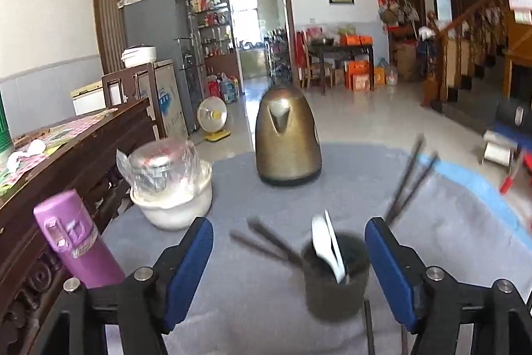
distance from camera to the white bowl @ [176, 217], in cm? I'd estimate 46.2 centimetres.
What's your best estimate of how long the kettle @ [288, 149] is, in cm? Maybe 21.8 centimetres.
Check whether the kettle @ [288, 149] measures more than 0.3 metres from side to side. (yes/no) No
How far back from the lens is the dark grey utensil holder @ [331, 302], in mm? Its depth is about 260 millimetres.
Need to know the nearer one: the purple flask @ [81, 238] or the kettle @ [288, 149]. The purple flask is the nearer one.
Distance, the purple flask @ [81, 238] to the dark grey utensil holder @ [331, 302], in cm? About 28.3 centimetres.
